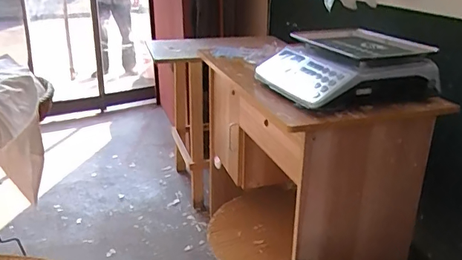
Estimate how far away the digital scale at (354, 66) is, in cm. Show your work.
Opposite edges: (254, 76), (437, 66)
True size ≈ 44.5 cm
Apparent size = sqrt((437 - 254)^2 + (76 - 66)^2) = 183 px
Focal length ≈ 430 px
Depth = focal length * true size / apparent size = 430 * 44.5 / 183 = 104.6 cm
